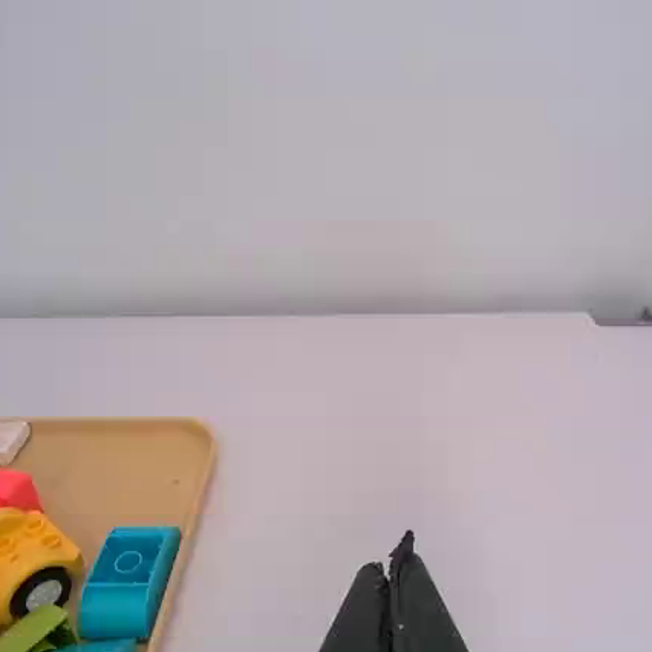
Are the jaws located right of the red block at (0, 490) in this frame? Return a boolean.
true

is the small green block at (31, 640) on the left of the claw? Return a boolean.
true

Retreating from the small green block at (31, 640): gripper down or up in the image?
up

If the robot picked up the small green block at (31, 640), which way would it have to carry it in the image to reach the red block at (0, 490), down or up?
up

